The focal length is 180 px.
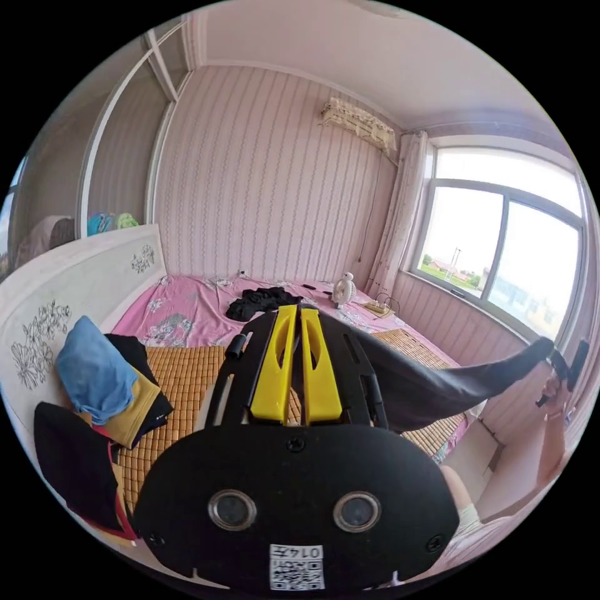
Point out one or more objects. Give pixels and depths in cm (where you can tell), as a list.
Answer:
- small white fan (344, 290): 167.3 cm
- white headboard (75, 280)
- covered air conditioner (359, 122)
- gray shirt (431, 384)
- window (500, 244)
- pink sheet (181, 304): 126.9 cm

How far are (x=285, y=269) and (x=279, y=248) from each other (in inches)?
11.22

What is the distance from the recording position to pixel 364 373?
0.074 metres

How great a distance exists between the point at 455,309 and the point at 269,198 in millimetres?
2502

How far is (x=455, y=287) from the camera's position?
1676mm

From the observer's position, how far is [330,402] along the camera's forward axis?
0.064 meters

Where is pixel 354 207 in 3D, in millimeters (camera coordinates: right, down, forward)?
(722, -1329, 2120)

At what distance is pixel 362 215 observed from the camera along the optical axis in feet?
7.253

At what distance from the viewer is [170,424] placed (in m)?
0.472

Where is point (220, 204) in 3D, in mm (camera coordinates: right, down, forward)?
(-889, -1107, 1616)

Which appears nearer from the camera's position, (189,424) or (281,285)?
(189,424)

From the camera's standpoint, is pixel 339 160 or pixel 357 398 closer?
pixel 357 398

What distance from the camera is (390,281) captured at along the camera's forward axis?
7.685 ft

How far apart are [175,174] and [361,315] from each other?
249.8cm

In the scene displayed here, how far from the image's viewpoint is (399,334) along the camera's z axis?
4.777ft

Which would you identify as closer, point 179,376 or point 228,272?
point 179,376

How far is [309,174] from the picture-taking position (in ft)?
5.747

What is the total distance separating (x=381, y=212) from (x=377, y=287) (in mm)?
1159
